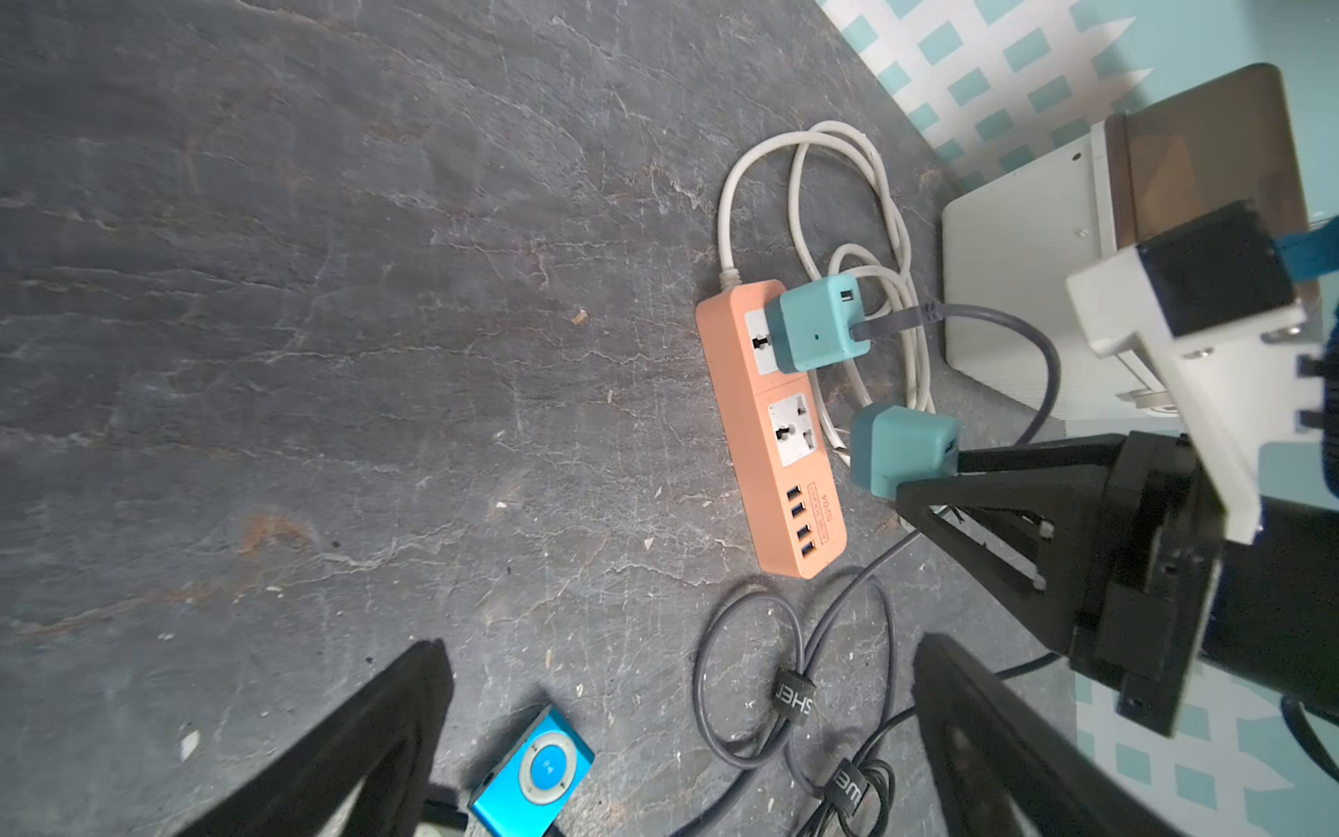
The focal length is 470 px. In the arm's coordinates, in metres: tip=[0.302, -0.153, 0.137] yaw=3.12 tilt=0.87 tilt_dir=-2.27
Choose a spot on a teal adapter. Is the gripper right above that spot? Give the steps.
Teal adapter: at (904, 443)
Spot straight below the gripper: (495, 581)
Offset right in the picture ≈ 0.165 m
Offset up in the picture ≈ 0.056 m
Picture right, in the arm's axes = (cos(yaw), sin(yaw)) = (cos(3.12), sin(3.12)) = (-1.000, 0.022)
Picture up, in the arm's axes = (-sin(yaw), cos(yaw)) = (-0.022, -1.000)
Move = offset right * picture right + offset up * picture up = 0.165 * (-1.000, 0.022) + 0.056 * (-0.022, -1.000) = (-0.166, -0.052) m
Target = tip + move = (0.302, -0.153) + (-0.166, -0.052) = (0.136, -0.205) m
Length of the move = sqrt((-0.166)^2 + (-0.052)^2) = 0.174 m
Lined up (within 0.02 m)? 0.174 >= 0.02, so no
